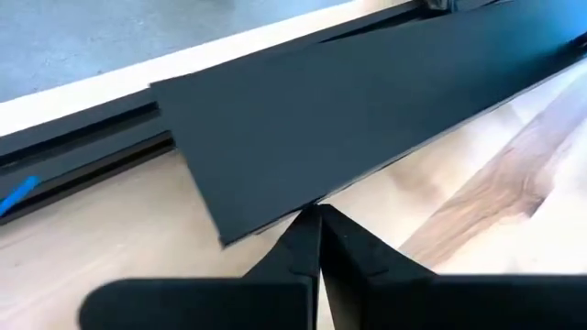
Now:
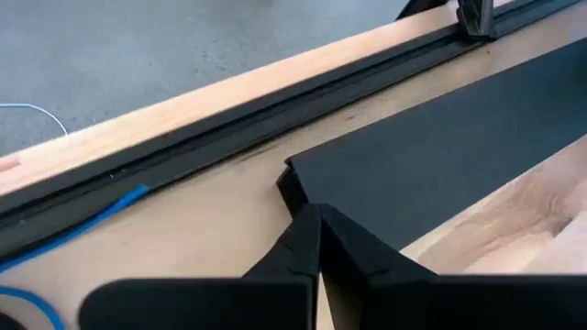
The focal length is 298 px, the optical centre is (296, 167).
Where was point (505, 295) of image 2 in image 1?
on the gripper
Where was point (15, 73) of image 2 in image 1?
out of view
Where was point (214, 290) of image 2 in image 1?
on the gripper
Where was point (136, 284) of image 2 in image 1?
on the gripper
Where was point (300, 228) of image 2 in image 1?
on the gripper
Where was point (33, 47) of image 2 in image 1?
out of view
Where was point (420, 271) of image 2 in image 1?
on the gripper
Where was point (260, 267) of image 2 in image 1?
on the gripper
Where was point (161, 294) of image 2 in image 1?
on the gripper
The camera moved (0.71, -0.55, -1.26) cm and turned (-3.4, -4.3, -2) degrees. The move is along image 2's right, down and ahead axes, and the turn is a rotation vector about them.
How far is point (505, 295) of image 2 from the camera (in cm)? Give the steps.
Match in image 1: it moves with the camera, so can't triangulate
Depth ≈ 3.5 cm
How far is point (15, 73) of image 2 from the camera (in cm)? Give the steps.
Match in image 1: out of view, so can't triangulate
Depth ≈ 76.7 cm
